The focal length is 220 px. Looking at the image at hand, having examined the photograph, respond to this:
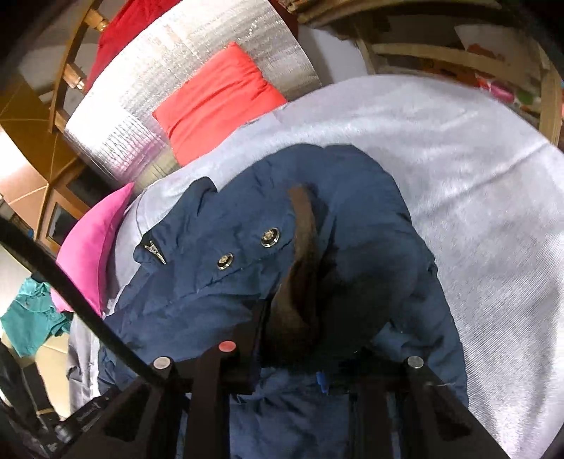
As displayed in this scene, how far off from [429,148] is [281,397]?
25.4cm

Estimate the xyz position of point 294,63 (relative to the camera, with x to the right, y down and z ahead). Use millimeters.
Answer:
(33, -635, 546)

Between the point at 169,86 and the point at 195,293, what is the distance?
79.7 cm

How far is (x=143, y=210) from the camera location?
44.5 cm

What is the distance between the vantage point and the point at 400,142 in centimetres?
19.6

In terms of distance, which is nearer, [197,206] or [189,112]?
[197,206]

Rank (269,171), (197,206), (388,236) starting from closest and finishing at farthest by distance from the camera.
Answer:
(388,236)
(269,171)
(197,206)

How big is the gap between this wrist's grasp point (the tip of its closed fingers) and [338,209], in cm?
7.0

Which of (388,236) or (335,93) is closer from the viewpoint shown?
(388,236)

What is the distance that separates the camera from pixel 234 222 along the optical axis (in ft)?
0.60

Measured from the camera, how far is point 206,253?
16.9 cm

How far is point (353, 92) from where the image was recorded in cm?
31.4

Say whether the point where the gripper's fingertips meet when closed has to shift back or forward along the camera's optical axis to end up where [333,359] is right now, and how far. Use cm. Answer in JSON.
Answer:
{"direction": "back", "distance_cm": 4.6}

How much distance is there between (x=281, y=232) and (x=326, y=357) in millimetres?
88

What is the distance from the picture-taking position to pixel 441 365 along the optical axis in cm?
7.5

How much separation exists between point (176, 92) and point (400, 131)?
730mm

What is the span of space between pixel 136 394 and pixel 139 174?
0.98 m

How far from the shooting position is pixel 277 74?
576 millimetres

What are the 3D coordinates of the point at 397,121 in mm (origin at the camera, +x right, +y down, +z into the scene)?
(143, -160, 214)

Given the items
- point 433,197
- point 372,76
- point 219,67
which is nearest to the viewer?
point 433,197

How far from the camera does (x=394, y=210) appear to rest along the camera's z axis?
0.377 feet

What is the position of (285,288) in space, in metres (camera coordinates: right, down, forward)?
(0.001, 0.020, 0.103)

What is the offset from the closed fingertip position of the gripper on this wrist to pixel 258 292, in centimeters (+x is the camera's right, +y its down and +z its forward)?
(-1.8, -0.8, 0.8)

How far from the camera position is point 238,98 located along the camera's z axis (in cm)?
49.4

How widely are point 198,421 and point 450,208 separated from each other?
0.20 meters

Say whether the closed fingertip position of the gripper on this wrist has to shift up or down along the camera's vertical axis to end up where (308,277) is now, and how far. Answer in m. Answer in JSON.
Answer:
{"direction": "up", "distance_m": 0.021}

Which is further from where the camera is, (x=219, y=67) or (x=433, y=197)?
(x=219, y=67)
